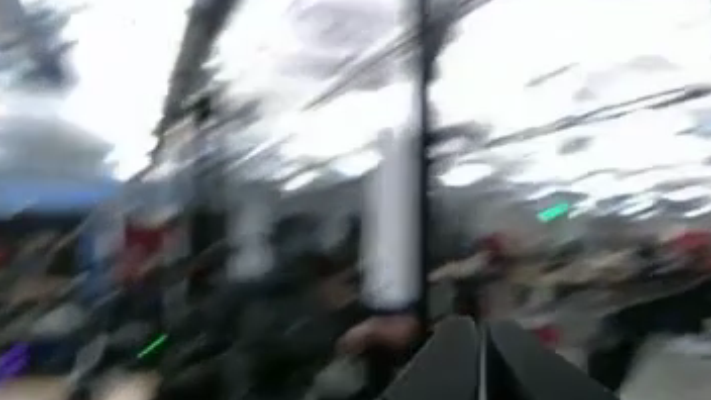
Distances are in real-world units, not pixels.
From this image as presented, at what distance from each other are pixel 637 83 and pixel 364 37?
1.416 m

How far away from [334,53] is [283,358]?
3.042 meters

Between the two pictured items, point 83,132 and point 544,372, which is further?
point 83,132

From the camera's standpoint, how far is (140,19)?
3862mm

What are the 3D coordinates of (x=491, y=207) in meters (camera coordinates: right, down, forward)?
(0.730, 0.039, 3.433)

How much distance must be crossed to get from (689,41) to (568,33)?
0.597 metres

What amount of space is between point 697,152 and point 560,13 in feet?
3.294

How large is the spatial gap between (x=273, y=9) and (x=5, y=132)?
6.133ft

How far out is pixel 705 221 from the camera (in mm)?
3192

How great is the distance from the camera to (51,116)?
4092 mm

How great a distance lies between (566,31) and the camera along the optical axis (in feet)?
10.885

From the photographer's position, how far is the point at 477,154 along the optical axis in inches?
135.35

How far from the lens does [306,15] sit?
3.399 meters

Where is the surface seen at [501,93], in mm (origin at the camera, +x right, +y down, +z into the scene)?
(772, -554, 3403)

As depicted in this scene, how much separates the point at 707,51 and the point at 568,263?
126.7cm

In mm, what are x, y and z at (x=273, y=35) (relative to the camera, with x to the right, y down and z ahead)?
(-402, -831, 3446)

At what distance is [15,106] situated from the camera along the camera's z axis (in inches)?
161.25

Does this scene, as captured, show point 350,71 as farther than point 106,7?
No

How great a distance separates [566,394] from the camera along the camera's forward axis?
0.073m

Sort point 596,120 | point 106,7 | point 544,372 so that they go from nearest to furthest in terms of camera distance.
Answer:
point 544,372 → point 596,120 → point 106,7

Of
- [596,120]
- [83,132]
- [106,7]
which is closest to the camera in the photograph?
[596,120]

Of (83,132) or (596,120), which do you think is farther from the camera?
(83,132)

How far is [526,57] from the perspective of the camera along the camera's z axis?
3379 millimetres
